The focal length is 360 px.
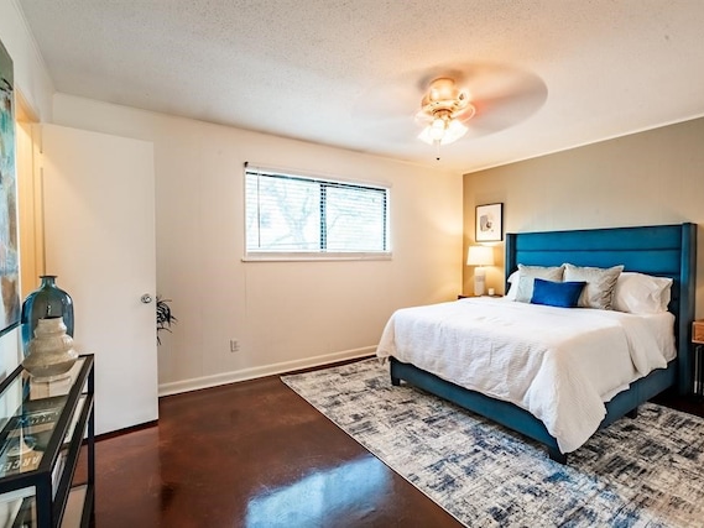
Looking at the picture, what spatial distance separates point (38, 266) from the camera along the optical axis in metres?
2.28

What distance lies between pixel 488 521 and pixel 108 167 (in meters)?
3.05

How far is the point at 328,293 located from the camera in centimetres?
404

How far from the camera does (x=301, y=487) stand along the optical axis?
1.92 meters

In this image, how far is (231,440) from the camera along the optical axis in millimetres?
2395

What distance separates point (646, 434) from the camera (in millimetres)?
2424

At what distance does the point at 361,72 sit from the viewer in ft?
7.80

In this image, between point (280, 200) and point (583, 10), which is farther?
point (280, 200)

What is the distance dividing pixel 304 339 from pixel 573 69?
3.25 meters

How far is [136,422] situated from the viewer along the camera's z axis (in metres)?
2.58

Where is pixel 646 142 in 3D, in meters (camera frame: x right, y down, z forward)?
(2.80, -1.15, 3.42)

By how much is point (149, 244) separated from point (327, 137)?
6.59 feet

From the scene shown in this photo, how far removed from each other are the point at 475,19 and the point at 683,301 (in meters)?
3.01

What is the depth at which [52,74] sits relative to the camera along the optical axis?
2424 mm

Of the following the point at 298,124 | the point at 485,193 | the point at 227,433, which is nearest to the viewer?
the point at 227,433

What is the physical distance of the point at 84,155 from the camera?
7.79 ft

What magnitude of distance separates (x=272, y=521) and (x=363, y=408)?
128 centimetres

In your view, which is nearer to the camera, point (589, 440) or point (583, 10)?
point (583, 10)

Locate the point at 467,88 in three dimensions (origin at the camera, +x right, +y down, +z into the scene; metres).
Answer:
(0.82, -1.25, 2.55)

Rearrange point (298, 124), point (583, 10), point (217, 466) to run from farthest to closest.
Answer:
point (298, 124) > point (217, 466) > point (583, 10)

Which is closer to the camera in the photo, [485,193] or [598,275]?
[598,275]

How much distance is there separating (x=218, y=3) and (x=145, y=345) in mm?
2221

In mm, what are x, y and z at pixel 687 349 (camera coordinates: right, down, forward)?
(2873, 731, 3080)
